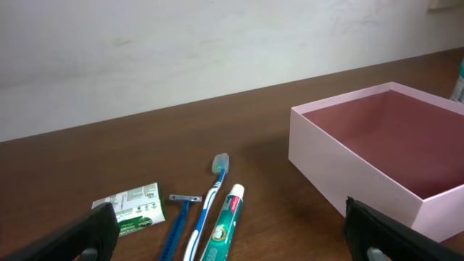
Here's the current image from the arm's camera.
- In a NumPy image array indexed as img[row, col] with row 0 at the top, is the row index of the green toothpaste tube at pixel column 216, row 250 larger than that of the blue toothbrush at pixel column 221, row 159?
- yes
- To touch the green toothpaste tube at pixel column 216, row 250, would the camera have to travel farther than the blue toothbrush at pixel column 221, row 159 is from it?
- no
